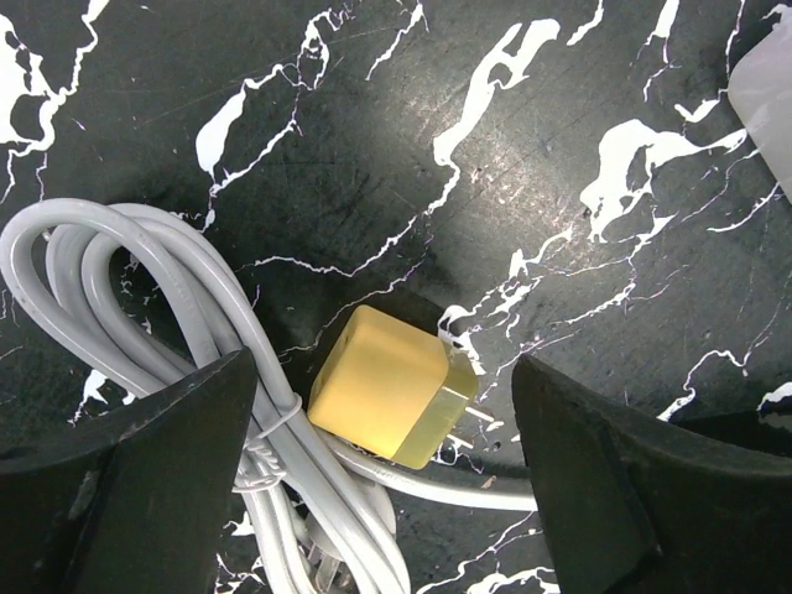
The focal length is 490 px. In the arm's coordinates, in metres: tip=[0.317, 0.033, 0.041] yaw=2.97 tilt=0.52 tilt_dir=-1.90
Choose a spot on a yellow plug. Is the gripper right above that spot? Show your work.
Yellow plug: pixel (391, 390)
Where the gripper would land: (380, 361)
Gap right in the image ≈ 0.004 m
Gap up in the image ≈ -0.010 m
Image right, in the arm's axes = (cos(yaw), sin(yaw)) = (cos(2.97), sin(2.97)) = (-0.985, 0.171)
Image up, in the arm's axes = (-sin(yaw), cos(yaw)) = (-0.171, -0.985)
Move = gap right * image right + gap up * image up = 0.004 * (-0.985, 0.171) + (-0.010) * (-0.171, -0.985) = (-0.002, 0.011) m
New position = tip + move = (0.317, 0.033) + (-0.002, 0.011) = (0.315, 0.044) m
Distance to move = sqrt((-0.002)^2 + 0.011^2) = 0.011 m
Lined up (within 0.02 m)? 0.011 < 0.02, so yes
